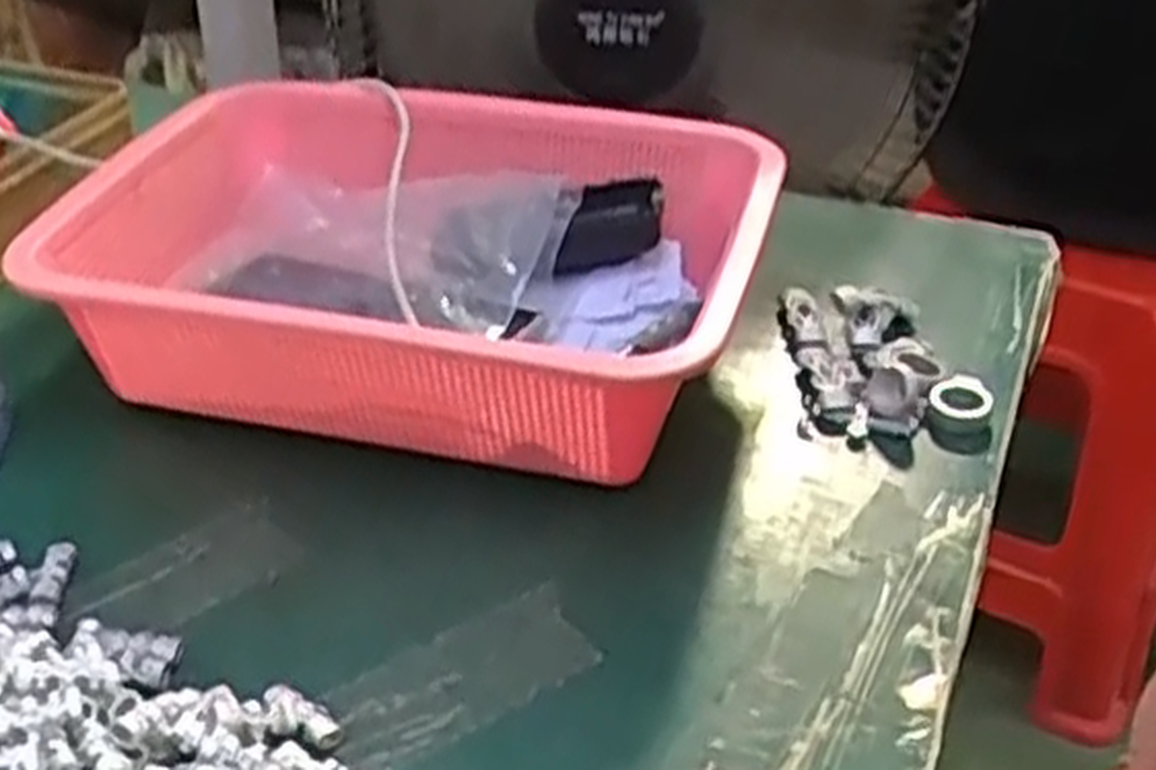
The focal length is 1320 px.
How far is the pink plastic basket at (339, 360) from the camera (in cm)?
60.0
